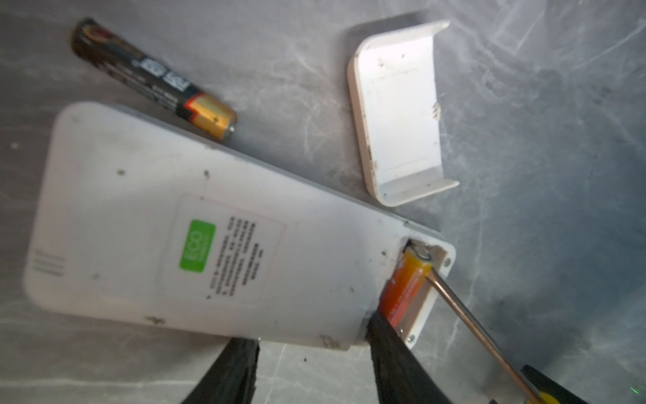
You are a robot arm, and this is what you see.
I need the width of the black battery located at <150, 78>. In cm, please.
about 1 centimetre
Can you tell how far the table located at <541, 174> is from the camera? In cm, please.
about 11 centimetres
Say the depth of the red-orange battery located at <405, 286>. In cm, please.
about 9 centimetres
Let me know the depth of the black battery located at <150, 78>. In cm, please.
about 7 centimetres
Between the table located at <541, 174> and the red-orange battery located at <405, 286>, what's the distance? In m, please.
about 0.09 metres
